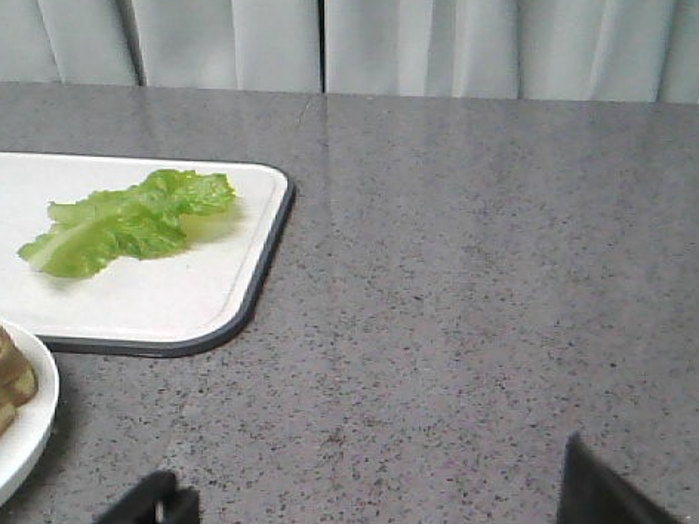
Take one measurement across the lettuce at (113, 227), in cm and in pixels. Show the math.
Actual span ≈ 15.0 cm
Endpoints: (20, 256), (233, 191)
Span in pixels = √((233 − 20)² + (256 − 191)²) = 223 px
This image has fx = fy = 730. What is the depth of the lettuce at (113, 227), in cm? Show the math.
Depth = focal length × actual span / span in pixels = 730 × 15.0 / 223 = 49.1 cm
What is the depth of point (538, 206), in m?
0.58
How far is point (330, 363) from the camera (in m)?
0.42
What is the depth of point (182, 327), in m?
0.44
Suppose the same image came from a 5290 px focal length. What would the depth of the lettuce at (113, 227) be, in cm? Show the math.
Depth = focal length × actual span / span in pixels = 5290 × 15.0 / 223 = 355.8 cm
